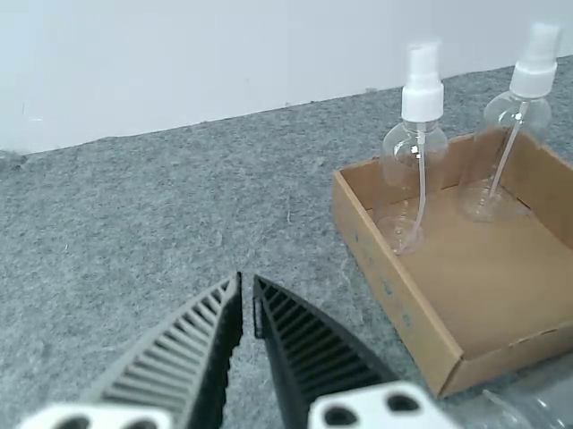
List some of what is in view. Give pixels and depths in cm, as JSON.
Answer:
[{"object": "box", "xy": [394, 286], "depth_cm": 22.0}]

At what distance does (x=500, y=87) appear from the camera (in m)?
0.39

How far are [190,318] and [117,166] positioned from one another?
25.5 centimetres

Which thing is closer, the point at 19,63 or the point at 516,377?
the point at 516,377

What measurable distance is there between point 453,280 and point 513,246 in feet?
0.17

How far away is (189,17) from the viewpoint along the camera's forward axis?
35.0 cm

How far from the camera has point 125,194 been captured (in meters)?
0.31

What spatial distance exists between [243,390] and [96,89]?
0.29 metres

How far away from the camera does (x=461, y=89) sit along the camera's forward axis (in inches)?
15.25

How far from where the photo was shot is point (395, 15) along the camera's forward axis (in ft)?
1.24

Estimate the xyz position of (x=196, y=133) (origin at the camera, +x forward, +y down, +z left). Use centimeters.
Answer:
(34.8, -6.6, 7.0)

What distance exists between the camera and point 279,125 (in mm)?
355

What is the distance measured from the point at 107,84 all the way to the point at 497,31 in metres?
0.38

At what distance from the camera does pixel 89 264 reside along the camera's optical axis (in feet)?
0.88

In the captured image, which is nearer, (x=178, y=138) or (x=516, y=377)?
(x=516, y=377)

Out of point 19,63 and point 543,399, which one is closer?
point 543,399

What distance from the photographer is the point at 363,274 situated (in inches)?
10.43

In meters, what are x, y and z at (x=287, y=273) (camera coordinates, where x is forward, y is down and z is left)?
(0.265, 0.041, -0.006)
